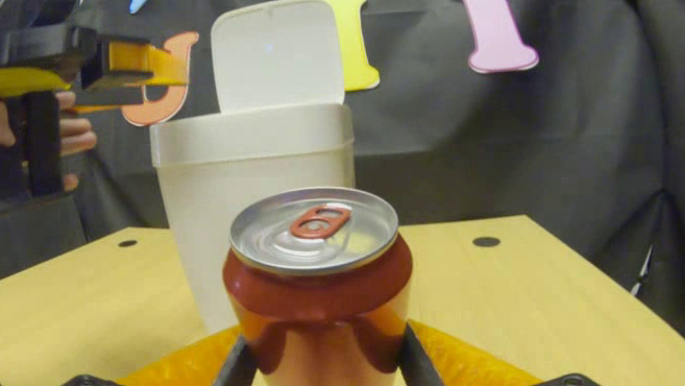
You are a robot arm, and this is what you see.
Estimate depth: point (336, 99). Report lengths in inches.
I'd say 17.1 inches.

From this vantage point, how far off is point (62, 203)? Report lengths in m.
About 0.878 meters from the camera.

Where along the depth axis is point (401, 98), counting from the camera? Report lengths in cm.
69.7 centimeters, roughly.

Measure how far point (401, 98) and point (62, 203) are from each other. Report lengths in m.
I get 1.184 meters.

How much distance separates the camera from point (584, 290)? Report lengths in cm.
35.8 centimeters from the camera.

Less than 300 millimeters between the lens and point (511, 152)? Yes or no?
no

